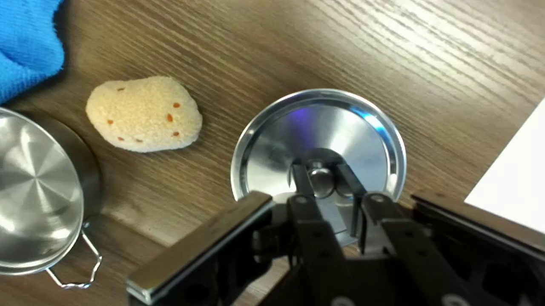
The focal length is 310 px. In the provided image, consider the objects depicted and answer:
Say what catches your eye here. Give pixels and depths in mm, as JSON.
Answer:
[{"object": "tan potato-like toy", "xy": [144, 114], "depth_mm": 159}]

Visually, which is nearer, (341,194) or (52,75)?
(341,194)

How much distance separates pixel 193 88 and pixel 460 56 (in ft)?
0.530

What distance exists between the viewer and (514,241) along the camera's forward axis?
0.326 ft

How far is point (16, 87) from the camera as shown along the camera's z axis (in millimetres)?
187

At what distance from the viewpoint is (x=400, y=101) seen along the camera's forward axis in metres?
0.192

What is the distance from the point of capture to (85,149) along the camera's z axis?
195 mm

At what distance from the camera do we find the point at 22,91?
191 mm

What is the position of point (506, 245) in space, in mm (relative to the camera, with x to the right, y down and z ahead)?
(73, 29, 98)

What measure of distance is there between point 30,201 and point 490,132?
0.296 m

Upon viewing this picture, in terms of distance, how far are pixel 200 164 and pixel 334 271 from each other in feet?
0.448

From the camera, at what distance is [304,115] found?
0.591ft

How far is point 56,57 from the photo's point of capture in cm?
18.3

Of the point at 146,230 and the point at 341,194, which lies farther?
the point at 146,230

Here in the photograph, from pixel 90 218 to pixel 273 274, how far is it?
0.151 meters

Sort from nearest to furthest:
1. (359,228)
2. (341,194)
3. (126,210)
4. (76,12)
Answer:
(359,228), (341,194), (76,12), (126,210)

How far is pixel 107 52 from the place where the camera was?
187 millimetres

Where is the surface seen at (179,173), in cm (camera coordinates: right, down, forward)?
(-6.0, 1.2, 20.2)
